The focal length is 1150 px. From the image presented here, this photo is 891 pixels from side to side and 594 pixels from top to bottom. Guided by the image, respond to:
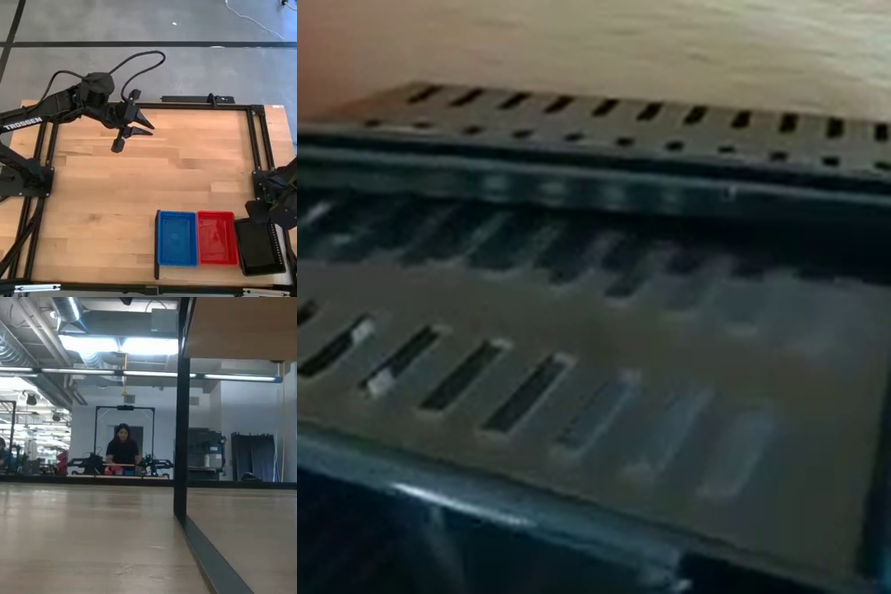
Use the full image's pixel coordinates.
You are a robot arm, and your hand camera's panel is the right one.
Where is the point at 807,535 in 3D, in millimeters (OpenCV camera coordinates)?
(17, 18, 87)

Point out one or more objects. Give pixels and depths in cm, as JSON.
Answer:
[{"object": "tilted black basket", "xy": [503, 433], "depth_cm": 10.3}]

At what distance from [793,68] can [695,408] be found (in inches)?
3.81

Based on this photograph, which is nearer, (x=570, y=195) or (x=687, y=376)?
(x=687, y=376)

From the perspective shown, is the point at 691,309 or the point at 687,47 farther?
the point at 687,47

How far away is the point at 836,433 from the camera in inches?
3.95

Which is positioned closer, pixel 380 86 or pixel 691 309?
pixel 691 309

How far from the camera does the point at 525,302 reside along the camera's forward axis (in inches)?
4.96

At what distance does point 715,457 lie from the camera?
0.10 meters

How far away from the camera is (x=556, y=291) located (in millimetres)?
128

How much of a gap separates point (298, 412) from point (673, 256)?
4.8 cm

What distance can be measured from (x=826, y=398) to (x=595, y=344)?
0.96 inches

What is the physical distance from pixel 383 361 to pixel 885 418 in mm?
48

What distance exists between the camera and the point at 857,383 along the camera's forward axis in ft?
0.35

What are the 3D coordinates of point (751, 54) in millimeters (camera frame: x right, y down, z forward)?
(26, -39, 188)

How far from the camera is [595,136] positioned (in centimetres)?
16.2

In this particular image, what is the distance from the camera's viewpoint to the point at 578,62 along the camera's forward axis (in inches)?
7.76

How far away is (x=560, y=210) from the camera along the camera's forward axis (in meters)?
0.15
